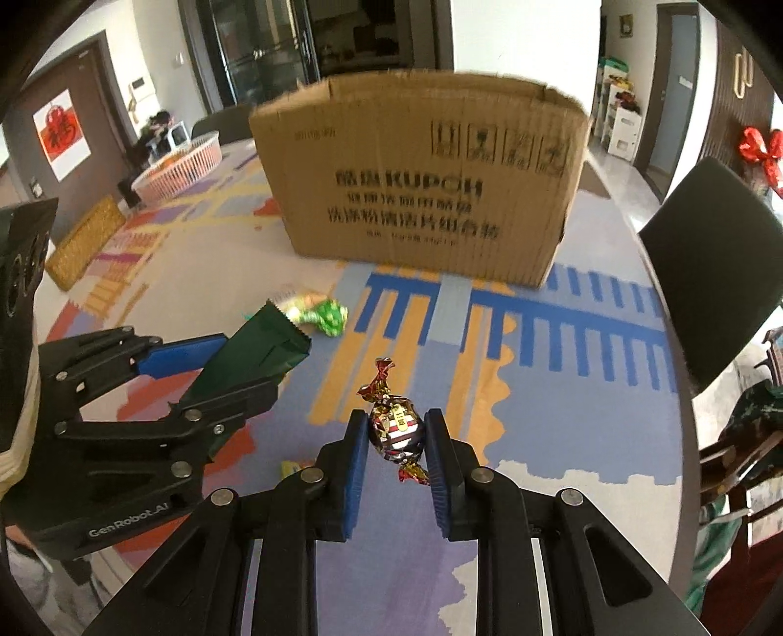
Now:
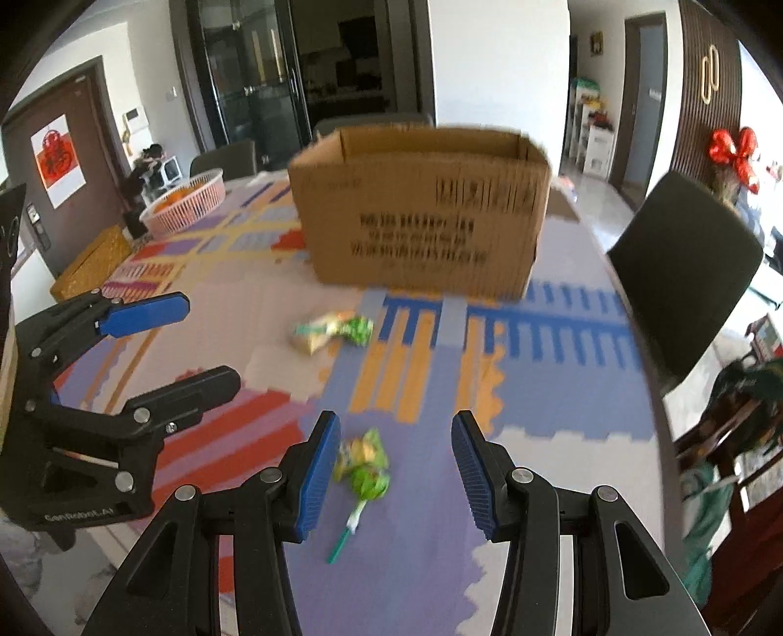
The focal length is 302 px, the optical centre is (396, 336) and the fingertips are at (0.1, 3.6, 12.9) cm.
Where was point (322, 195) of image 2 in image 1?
[289, 147]
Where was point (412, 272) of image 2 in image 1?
[403, 245]
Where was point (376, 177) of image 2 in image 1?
[353, 122]
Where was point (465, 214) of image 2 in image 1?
[471, 171]
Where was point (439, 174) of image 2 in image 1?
[435, 116]
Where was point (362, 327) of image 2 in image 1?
[333, 313]
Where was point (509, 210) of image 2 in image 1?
[531, 168]
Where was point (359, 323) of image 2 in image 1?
[330, 307]
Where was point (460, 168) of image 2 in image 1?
[464, 107]
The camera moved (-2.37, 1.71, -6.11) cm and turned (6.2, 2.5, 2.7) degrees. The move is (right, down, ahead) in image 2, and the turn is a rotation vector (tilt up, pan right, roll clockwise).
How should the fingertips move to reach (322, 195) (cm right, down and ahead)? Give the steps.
Match in image 1: (289, 147)
Lens distortion: too large to triangulate
Depth ≈ 24.5 cm
Right of the camera ≈ -6.6 cm
Down from the camera ≈ -12.7 cm
From the fingertips = (right, down, depth) - fingertips = (-6.6, -12.7, 24.5) - (0.1, 3.6, 12.9) = (-6.7, -16.3, 11.6) cm
Between the fingers? no
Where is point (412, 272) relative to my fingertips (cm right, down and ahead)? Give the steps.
Match in image 1: (403, 245)
Lens distortion: small
Corrected for the turn = (403, 245) rotated by (-6.2, -2.5, -2.7) degrees = (386, 280)
Shift in x = 386 - 412 = -26 px
Pixels from centre = 386 - 396 = -10 px
Depth = (focal length · move right - pixels from centre · move ahead) / shift = (302 · (-2.37) - (-10) · (-6.11)) / (-26) = (-715.74 - 61.1) / (-26) = -776.84 / (-26) = 29.9 cm
Right of the camera = (x - centre x) · depth / focal length = (412 - 396) · 29.9 / 302 = 1.6 cm
Down from the camera = (y - centre y) · depth / focal length = (272 - 336) · 29.9 / 302 = -6.3 cm
From the fingertips = (right, down, depth) - fingertips = (1.6, -6.3, 29.9) - (0.1, 3.6, 12.9) = (1.5, -9.9, 17.0) cm
Between the fingers? no
